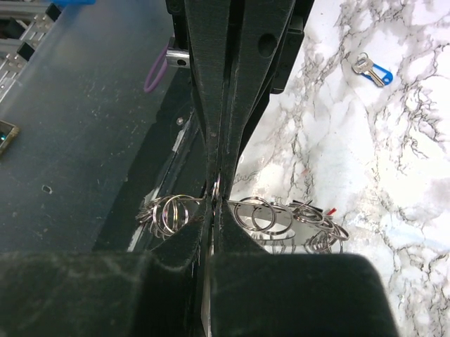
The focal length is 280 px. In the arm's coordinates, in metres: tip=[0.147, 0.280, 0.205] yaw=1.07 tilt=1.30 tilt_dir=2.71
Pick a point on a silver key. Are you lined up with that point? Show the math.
Silver key: pixel (363, 66)
Spot straight below the gripper: (261, 252)
Gap right in the picture ≈ 0.155 m
Gap up in the picture ≈ 0.240 m
Picture right, in the arm's axes = (cos(yaw), sin(yaw)) = (cos(1.07), sin(1.07)) = (0.480, 0.877)
Picture up, in the arm's axes = (-sin(yaw), cos(yaw)) = (-0.877, 0.480)
Move = gap right × picture right + gap up × picture up = 0.155 × (0.480, 0.877) + 0.240 × (-0.877, 0.480) = (-0.136, 0.251) m
Target = tip + move = (0.147, 0.280) + (-0.136, 0.251) = (0.011, 0.531) m
Distance to move = √((-0.136)² + 0.251²) = 0.285 m
Lined up (within 0.02 m)? 0.285 ≥ 0.02, so no
